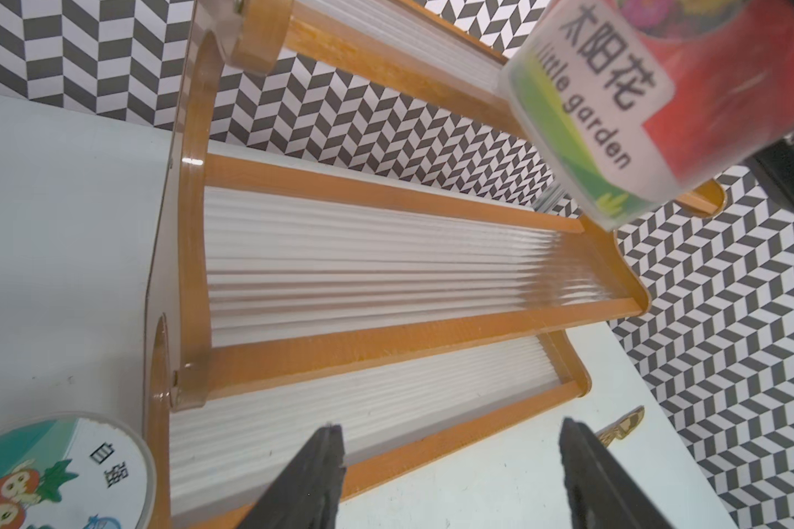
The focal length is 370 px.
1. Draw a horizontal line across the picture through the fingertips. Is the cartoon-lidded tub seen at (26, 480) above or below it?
The cartoon-lidded tub seen at (26, 480) appears below the fingertips in the picture.
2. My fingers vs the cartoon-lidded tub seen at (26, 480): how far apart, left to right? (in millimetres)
Looks like 178 millimetres to the left.
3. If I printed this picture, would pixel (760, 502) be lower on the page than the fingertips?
Yes.
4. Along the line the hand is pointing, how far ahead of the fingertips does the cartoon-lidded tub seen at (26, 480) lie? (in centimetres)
3.5 centimetres along the approach axis.
